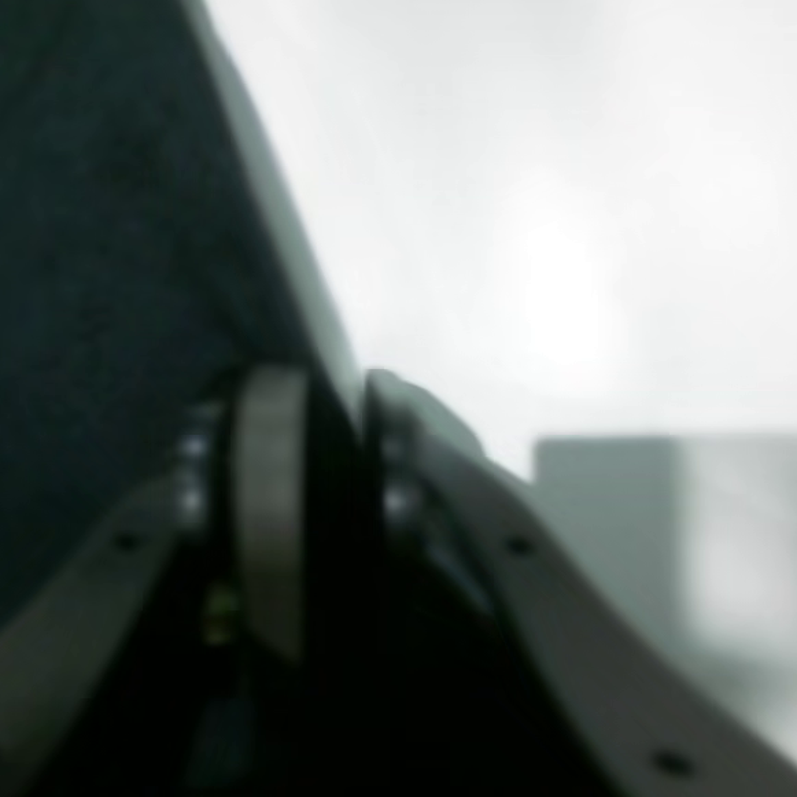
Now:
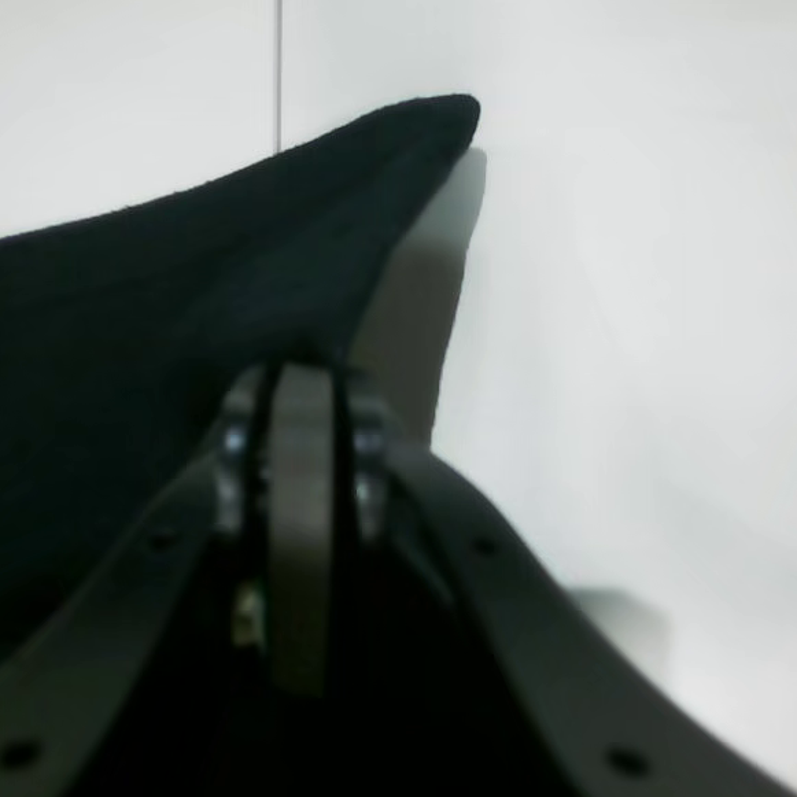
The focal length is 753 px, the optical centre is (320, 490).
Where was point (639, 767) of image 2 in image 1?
on the gripper
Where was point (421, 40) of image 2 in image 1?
out of view
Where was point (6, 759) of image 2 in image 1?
on the gripper
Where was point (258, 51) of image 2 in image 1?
out of view
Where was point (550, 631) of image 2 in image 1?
on the gripper
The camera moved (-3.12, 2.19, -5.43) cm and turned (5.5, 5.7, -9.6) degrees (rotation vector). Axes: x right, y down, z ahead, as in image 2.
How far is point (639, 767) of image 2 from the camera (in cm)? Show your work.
In image 1: it moves with the camera, so can't triangulate
Depth ≈ 5.8 cm
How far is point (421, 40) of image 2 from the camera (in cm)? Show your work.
In image 1: out of view, so can't triangulate
Depth ≈ 17.7 cm
